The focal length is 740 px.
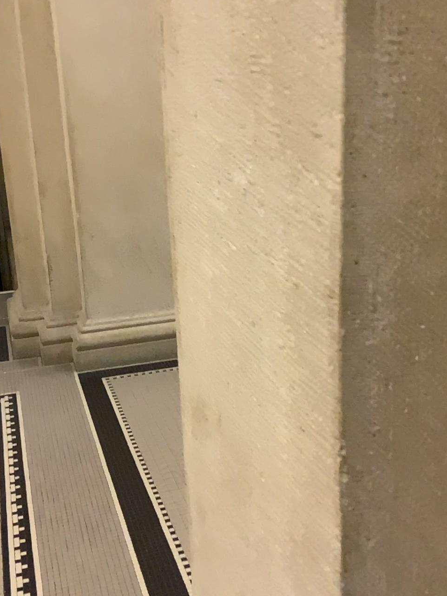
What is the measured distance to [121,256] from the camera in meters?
4.19

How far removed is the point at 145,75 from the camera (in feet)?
12.9

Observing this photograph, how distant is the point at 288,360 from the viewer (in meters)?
0.65

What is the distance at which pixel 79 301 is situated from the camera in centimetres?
429

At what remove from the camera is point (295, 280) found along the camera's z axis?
0.60 m

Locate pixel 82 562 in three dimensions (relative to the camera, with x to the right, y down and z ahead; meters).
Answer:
(-0.48, 0.90, 2.52)

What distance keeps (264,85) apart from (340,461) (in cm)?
31

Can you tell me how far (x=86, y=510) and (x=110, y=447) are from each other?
50 cm

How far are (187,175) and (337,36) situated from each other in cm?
42

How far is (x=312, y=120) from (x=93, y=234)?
3731mm

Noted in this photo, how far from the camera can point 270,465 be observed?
2.38ft

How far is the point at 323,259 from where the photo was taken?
0.53 m

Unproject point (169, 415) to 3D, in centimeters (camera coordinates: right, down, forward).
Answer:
(-26, 57, 359)

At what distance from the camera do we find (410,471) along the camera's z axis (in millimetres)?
593

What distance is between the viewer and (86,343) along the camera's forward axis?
436 cm

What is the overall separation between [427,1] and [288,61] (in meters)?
0.11

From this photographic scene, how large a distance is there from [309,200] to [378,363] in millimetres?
133

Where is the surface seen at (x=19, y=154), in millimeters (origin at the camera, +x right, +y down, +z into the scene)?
(-1163, -818, 4193)
